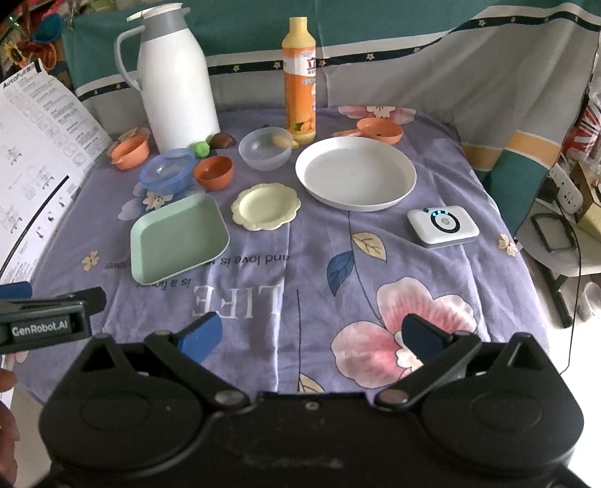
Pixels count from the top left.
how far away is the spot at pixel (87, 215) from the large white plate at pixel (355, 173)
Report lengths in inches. 20.2 in.
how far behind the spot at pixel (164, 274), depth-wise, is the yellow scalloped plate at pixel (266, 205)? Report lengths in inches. 2.9 in.
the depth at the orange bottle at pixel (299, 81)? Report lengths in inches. 16.0 in.
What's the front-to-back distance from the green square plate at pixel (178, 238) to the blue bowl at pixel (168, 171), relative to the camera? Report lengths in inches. 3.2 in.
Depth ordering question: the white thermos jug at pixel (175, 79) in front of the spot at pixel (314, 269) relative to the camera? No.
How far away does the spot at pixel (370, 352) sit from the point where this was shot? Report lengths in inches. 10.0 in.
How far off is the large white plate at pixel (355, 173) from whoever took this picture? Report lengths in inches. 17.2 in.
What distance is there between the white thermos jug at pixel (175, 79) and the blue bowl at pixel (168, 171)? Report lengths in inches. 6.8 in.
